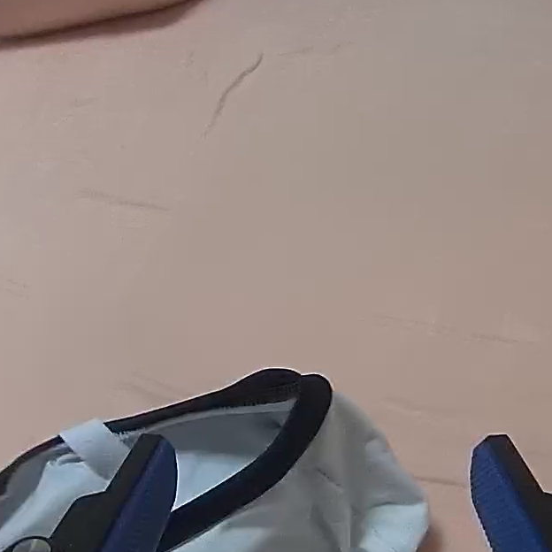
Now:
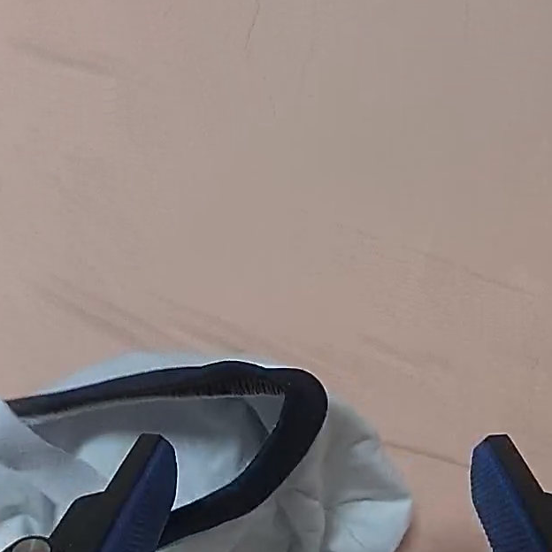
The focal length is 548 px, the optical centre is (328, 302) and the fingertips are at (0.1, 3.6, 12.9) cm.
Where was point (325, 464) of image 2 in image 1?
[346, 466]
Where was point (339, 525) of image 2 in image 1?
[367, 527]
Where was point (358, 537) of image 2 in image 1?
[384, 537]
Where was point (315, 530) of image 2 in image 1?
[344, 526]
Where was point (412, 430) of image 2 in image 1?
[428, 464]
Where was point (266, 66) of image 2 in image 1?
[291, 191]
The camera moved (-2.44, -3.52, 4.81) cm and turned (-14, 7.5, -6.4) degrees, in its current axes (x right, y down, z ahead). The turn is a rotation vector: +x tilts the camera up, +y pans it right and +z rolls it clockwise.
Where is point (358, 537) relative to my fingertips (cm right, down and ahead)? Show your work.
In image 1: (384, 537)
Lens distortion: large, but it has little effect on this depth
Corrected for the turn = (384, 537) rotated by (14, -7.5, 6.4) degrees = (293, 391)
Shift in y = 391 - 537 = -146 px
Pixels from centre = 391 - 302 = 89 px
Depth = (focal length * move down - pixels from centre * move ahead) / shift = (548 * (-3.52) - 89 * 4.81) / (-146) = (-1928.96 - 428.09) / (-146) = -2357.05 / (-146) = 16.1 cm
Right of the camera ≈ 1.0 cm
Down from the camera ≈ 7.5 cm
From the fingertips = (right, down, depth) - fingertips = (1.0, 7.5, 16.1) - (0.1, 3.6, 12.9) = (0.9, 3.9, 3.2) cm
Between the fingers? no
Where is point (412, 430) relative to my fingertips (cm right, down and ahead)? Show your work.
In image 1: (428, 464)
Lens distortion: small
Corrected for the turn = (428, 464) rotated by (14, -7.5, 6.4) degrees = (342, 330)
Shift in y = 330 - 430 = -100 px
Pixels from centre = 330 - 302 = 28 px
Depth = (focal length * move down - pixels from centre * move ahead) / shift = (548 * (-3.52) - 28 * 4.81) / (-100) = (-1928.96 - 134.68) / (-100) = -2063.64 / (-100) = 20.6 cm
Right of the camera ≈ 3.3 cm
Down from the camera ≈ 5.0 cm
From the fingertips = (right, down, depth) - fingertips = (3.3, 5.0, 20.6) - (0.1, 3.6, 12.9) = (3.2, 1.4, 7.7) cm
Between the fingers? no
